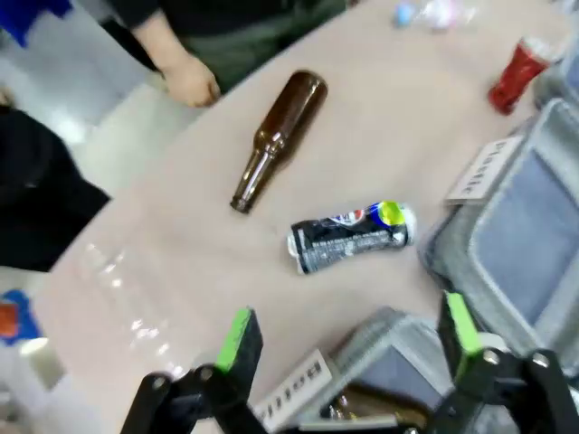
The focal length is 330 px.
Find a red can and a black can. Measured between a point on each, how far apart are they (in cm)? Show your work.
Red can: at (517, 74), depth ≈ 33.9 cm
Black can: at (352, 237), depth ≈ 33.2 cm
Gap in the image plane ≈ 32.9 cm
Depth gap = 33.9 − 33.2 = 0.7 cm
Distance = √(gap in the image plane² + depth gap²) = √(32.9² + 0.7²) = 32.9 cm
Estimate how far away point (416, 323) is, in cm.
28.9
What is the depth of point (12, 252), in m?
0.51
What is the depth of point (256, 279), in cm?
37.9
